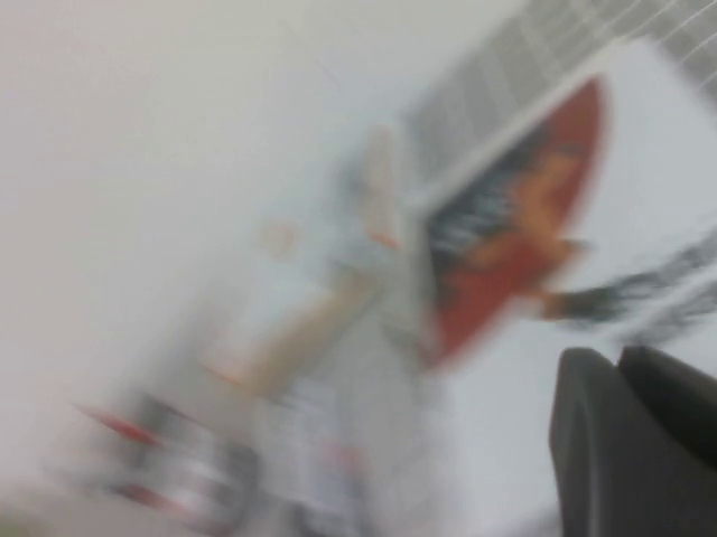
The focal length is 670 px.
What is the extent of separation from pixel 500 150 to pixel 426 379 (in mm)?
185

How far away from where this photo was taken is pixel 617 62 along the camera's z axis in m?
0.44

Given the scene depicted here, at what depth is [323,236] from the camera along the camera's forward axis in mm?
620

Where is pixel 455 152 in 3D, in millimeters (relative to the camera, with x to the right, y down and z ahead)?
(86, -100, 547)

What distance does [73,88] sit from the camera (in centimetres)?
70.3

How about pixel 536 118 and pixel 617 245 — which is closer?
pixel 617 245

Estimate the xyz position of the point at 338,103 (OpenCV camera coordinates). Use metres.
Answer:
(-0.011, -0.181, 0.710)

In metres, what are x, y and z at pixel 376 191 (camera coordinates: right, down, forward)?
(0.024, -0.075, 0.600)

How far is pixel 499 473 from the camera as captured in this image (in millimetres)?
322

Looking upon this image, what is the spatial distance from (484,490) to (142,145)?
564 millimetres

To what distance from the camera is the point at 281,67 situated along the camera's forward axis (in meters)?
0.69

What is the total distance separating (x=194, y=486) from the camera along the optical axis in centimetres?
57.9

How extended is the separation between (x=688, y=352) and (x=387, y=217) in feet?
1.05

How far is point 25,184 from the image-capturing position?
774mm

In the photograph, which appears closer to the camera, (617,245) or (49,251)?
(617,245)

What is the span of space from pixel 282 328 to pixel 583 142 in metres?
0.31

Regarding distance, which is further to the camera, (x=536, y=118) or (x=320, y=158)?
(x=320, y=158)

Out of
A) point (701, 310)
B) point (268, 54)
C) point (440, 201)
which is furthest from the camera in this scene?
point (268, 54)

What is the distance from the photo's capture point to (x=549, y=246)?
1.246ft

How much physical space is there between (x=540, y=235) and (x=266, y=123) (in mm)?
413

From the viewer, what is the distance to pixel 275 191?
30.55 inches

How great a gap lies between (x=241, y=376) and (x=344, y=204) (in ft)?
0.63

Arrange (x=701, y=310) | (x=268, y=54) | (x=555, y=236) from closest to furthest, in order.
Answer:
(x=701, y=310) < (x=555, y=236) < (x=268, y=54)
